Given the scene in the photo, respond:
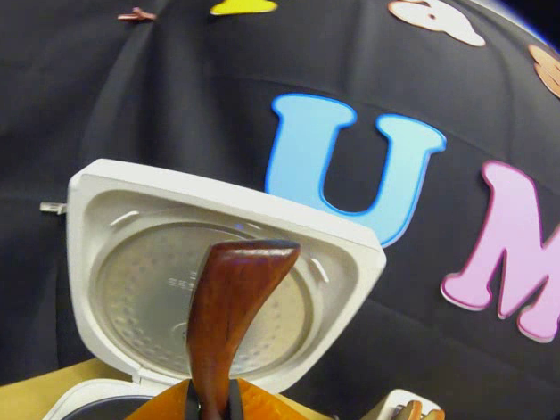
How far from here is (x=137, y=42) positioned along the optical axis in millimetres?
541

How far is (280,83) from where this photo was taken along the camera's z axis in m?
0.533

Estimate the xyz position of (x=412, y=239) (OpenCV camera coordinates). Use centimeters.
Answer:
(25.6, 5.2, 50.4)

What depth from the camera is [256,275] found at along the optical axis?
0.082 metres

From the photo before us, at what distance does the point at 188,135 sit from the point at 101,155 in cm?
23.7

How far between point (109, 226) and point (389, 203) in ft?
1.569

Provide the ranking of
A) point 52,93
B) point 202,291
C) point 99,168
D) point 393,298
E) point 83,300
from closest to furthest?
point 202,291 → point 99,168 → point 83,300 → point 393,298 → point 52,93

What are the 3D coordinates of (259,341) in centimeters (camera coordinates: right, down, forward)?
(-1.2, 12.2, 21.4)

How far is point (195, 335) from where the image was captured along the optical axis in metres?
0.084

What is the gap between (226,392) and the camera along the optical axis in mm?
93

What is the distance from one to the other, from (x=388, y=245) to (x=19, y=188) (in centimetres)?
99.9

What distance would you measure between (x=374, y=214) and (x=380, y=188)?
0.057 meters

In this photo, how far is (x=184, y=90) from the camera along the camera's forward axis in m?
0.550

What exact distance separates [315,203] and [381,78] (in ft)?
1.100

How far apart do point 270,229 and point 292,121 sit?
415 mm

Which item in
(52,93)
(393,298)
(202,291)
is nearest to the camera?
(202,291)

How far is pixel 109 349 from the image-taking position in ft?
0.688

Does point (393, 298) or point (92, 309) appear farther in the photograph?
point (393, 298)

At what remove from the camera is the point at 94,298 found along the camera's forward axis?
19.5cm

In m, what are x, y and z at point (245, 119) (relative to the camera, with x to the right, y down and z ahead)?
(-0.060, -0.208, 0.547)

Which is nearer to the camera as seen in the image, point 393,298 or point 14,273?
point 393,298

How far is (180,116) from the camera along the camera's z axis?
556 mm

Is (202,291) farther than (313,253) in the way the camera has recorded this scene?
No
